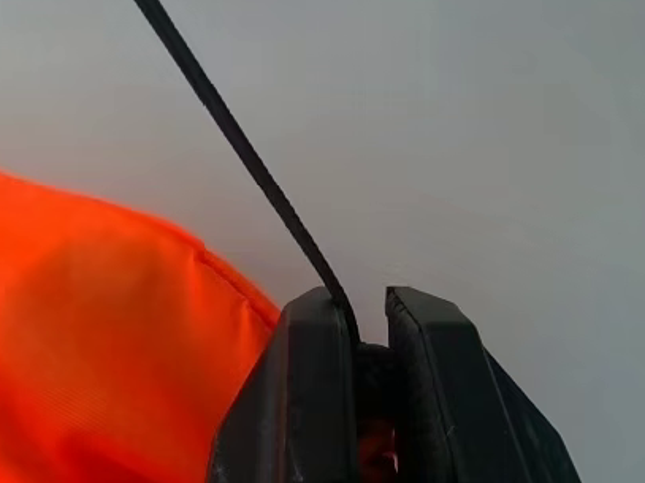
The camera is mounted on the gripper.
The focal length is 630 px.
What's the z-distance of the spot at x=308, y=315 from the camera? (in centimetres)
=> ~8.0 centimetres
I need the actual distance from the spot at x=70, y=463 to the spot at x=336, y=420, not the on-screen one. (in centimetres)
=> ~5.0 centimetres
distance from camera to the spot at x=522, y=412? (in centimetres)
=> ~6.8 centimetres
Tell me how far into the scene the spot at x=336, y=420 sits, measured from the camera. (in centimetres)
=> ~6.4 centimetres
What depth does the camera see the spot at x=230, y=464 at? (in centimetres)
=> ~6.3 centimetres
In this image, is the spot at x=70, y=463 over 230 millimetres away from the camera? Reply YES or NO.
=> NO
